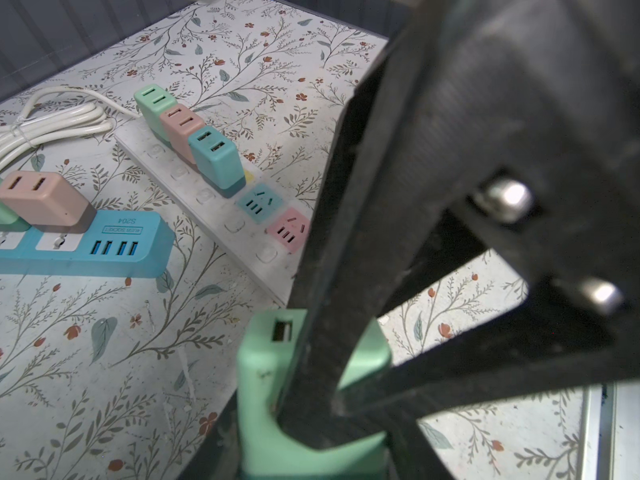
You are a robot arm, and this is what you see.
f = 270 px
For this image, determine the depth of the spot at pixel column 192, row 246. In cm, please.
26.2

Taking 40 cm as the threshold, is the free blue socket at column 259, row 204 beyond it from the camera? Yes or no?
No

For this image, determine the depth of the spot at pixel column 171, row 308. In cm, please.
23.2

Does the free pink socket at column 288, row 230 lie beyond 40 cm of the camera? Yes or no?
No

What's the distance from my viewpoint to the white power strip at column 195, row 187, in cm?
26.0

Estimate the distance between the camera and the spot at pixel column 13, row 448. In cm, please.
18.0

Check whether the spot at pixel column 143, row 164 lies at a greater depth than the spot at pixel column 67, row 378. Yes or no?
Yes

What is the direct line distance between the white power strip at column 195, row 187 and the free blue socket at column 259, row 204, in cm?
6.7

